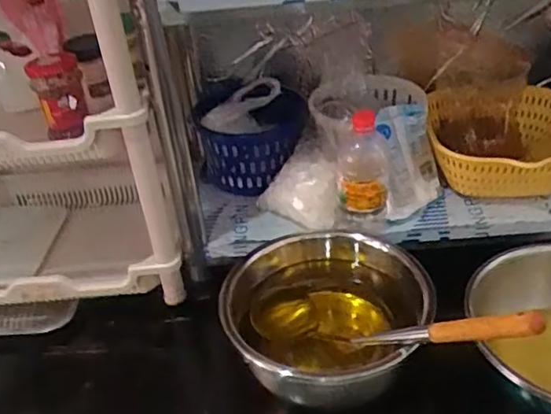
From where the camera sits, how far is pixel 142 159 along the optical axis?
780mm

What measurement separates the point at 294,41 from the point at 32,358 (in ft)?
2.054

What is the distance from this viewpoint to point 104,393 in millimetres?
807

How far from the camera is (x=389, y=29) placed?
1004 millimetres

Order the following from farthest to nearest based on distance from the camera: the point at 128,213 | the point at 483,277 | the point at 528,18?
the point at 128,213 > the point at 528,18 > the point at 483,277

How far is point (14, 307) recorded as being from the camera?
909 millimetres

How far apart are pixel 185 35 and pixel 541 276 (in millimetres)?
624

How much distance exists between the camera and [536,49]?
106.5 centimetres

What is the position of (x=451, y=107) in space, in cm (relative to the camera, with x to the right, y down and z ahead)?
(30.1, -17.0, 103.1)

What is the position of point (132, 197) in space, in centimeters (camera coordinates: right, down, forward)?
(-26.7, -1.8, 112.2)

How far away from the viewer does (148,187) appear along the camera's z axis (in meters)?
0.813

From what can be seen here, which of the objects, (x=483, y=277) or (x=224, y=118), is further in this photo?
(x=224, y=118)

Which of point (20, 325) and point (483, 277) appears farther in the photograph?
point (20, 325)

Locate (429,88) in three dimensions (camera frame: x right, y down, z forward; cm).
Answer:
(25.9, -19.9, 101.4)

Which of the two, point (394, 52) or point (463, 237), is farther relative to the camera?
point (394, 52)

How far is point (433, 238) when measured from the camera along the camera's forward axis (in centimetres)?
85.9

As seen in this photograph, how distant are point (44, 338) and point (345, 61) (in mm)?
597

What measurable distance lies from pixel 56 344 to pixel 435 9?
76.6cm

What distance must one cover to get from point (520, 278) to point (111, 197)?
0.710m

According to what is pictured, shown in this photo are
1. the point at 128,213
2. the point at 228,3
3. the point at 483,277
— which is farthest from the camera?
the point at 128,213

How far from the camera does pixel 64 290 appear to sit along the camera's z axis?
0.876m

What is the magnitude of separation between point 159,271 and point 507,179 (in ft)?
1.649

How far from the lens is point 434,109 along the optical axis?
1010 millimetres
